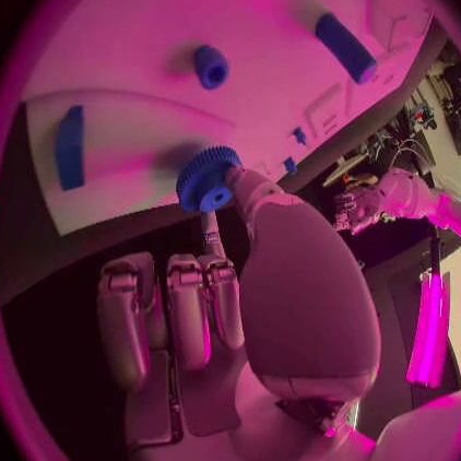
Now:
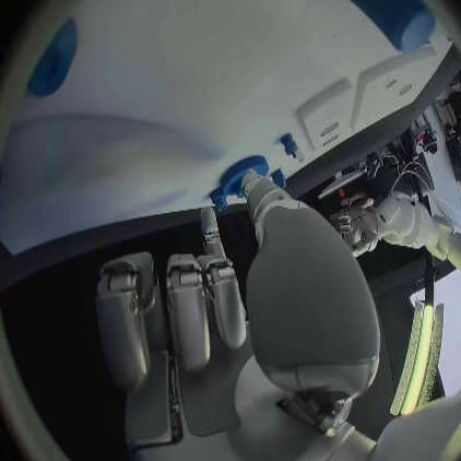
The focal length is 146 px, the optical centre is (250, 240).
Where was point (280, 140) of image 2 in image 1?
[292, 133]
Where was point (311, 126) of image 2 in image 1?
[315, 120]
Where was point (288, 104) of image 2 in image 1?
[299, 106]
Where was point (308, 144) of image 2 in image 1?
[313, 134]
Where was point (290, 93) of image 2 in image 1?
[300, 99]
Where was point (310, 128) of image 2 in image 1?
[315, 121]
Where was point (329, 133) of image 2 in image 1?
[329, 123]
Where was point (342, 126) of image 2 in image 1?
[339, 116]
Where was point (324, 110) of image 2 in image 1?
[324, 107]
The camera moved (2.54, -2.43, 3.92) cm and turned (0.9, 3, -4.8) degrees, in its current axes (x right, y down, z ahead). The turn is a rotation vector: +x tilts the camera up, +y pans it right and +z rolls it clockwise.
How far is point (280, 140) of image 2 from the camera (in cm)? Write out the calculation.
In image 1: (292, 133)
Lens distortion: too large to triangulate
Estimated depth ≈ 14.0 cm
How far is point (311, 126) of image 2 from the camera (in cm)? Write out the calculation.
In image 1: (315, 120)
Lens distortion: too large to triangulate
Estimated depth ≈ 12.1 cm
